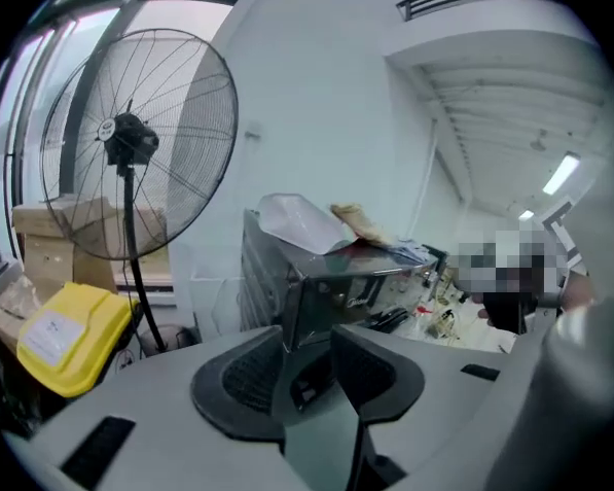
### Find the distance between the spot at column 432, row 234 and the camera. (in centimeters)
255.1 centimeters

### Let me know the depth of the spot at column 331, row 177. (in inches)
39.8 inches

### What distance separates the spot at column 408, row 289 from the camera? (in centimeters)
35.4 centimeters

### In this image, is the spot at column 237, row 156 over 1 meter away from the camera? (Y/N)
N

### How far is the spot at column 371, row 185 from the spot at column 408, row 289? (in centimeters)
111.1 centimeters

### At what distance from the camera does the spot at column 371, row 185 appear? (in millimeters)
1229 millimeters

